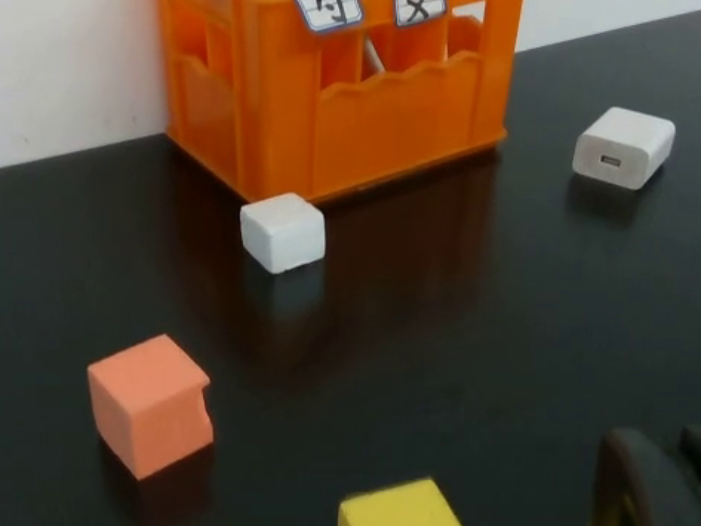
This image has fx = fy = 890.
Query: The holder near (381, 122) or the spot at (534, 46): which one is farther away from the camera? Answer in a sentence.
Result: The spot at (534, 46) sits farther back.
Query: Who is nearer to the camera, the spot at (394, 0) or the spot at (11, 452)? Answer in a sentence.
Result: The spot at (11, 452) is closer.
Query: Along the viewing direction, how far away is the spot at (449, 194) in m? Tell me briefly.
Result: Roughly 0.571 meters.
